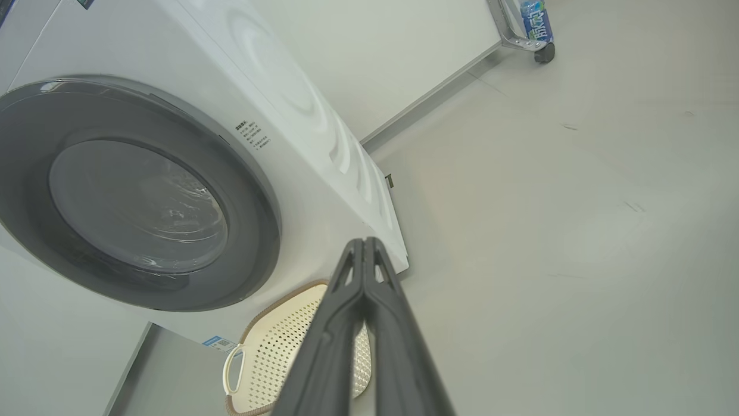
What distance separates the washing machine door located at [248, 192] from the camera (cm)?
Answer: Approximately 44.3 cm.
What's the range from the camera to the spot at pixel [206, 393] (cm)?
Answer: About 83.4 cm.
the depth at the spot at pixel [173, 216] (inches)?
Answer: Its depth is about 22.2 in.
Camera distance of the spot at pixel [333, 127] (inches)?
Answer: 26.7 in from the camera.
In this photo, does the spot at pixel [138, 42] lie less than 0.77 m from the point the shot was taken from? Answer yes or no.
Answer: Yes.
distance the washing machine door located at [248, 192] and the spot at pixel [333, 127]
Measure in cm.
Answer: I'd say 30.5 cm.
